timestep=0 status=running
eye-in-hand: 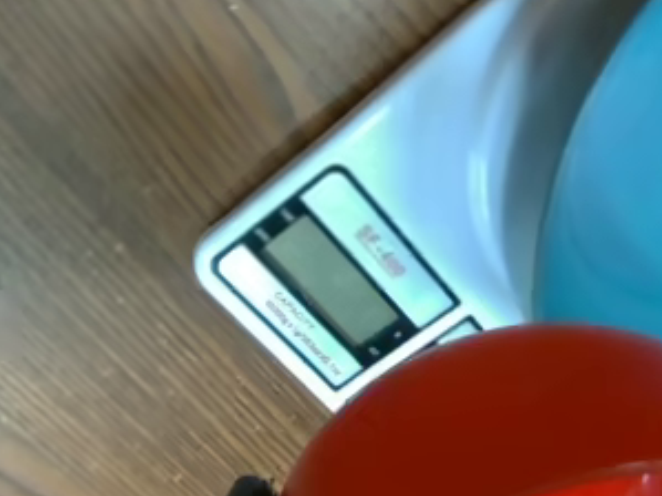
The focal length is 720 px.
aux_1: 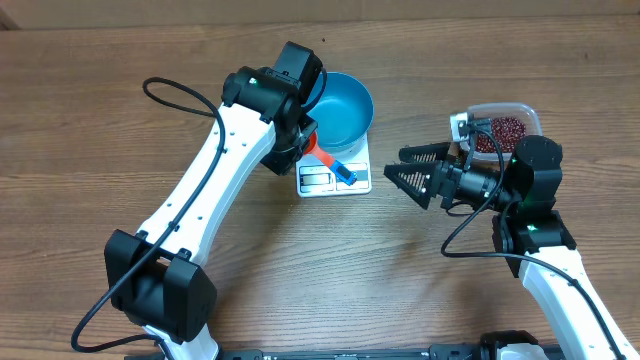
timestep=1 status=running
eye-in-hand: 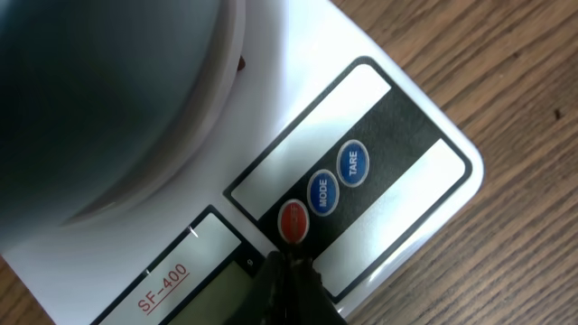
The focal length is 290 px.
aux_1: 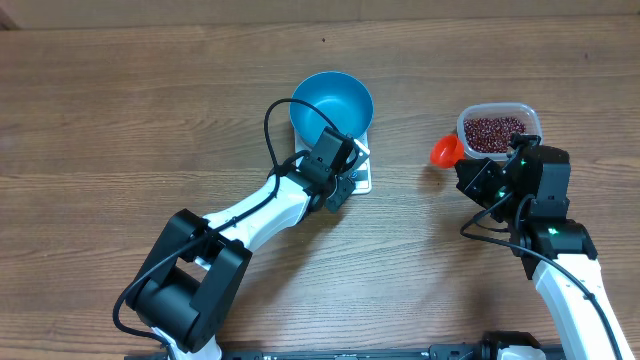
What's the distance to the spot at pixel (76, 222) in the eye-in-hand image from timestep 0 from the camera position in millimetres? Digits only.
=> 242
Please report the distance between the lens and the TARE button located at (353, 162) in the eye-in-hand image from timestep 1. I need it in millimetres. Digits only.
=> 101
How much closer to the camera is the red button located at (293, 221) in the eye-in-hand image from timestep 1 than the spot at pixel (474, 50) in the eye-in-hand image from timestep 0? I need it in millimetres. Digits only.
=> 119
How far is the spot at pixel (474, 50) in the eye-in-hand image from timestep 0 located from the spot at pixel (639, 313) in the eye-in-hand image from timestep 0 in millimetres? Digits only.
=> 103
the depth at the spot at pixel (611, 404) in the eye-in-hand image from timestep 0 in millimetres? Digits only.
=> 69
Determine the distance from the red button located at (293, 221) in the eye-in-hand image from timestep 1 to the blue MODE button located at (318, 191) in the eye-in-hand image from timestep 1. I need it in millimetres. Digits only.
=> 14
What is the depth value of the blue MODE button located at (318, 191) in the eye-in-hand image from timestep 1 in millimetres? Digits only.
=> 102
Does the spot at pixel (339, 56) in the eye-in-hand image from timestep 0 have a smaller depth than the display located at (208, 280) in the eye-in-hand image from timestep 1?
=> No
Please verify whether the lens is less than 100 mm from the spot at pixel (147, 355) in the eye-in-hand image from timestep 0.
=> No
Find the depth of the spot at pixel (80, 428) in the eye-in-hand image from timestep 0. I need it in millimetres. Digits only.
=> 268
